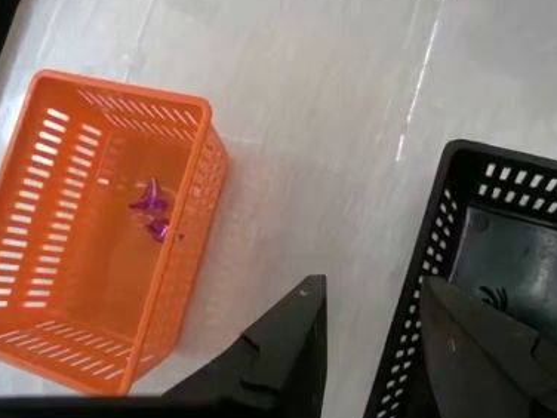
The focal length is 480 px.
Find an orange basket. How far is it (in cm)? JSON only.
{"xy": [76, 291], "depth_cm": 30.0}
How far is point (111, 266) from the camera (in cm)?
29.8
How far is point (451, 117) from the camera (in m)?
0.270
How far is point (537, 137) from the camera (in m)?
0.259
